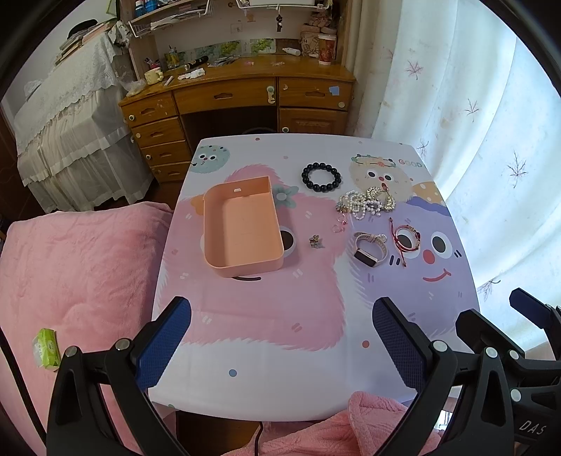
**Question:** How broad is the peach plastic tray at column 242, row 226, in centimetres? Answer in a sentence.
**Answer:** Edge to edge, the peach plastic tray at column 242, row 226 spans 14.0 centimetres.

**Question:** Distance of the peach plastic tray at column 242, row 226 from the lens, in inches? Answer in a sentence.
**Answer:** The peach plastic tray at column 242, row 226 is at a depth of 16.2 inches.

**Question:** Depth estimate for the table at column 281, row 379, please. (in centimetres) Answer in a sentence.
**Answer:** The table at column 281, row 379 lies at roughly 27.8 centimetres from the camera.

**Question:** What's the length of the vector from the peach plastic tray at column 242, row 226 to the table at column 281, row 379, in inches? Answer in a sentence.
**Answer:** The real-world distance between the peach plastic tray at column 242, row 226 and the table at column 281, row 379 is approximately 11.1 inches.

